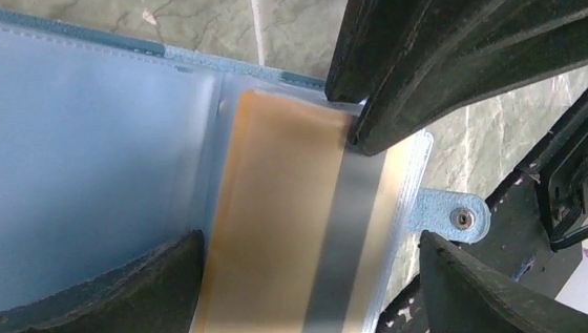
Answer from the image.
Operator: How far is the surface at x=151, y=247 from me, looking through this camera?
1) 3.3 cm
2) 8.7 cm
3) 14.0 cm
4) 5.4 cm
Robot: 3
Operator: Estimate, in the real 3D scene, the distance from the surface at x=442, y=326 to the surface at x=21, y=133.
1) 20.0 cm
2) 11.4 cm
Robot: 2
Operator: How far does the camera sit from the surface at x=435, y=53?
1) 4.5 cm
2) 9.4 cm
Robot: 2
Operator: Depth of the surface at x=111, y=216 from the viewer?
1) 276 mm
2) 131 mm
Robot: 2
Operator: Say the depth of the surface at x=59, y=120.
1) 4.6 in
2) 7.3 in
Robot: 1
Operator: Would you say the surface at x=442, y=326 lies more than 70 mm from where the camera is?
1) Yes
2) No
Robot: 1
